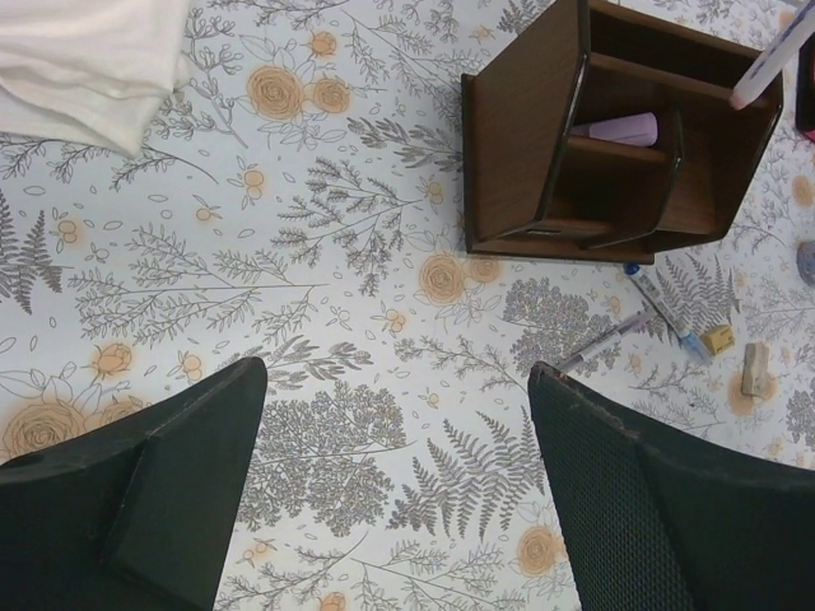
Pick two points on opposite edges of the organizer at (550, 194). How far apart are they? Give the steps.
Physical span ≈ 22.2 cm
Edges: (462, 123), (767, 140)
Span in pixels = sqrt((767 - 462)^2 + (140 - 123)^2) = 305 px
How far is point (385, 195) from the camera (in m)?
0.379
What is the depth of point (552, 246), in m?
0.413
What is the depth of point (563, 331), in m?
0.435
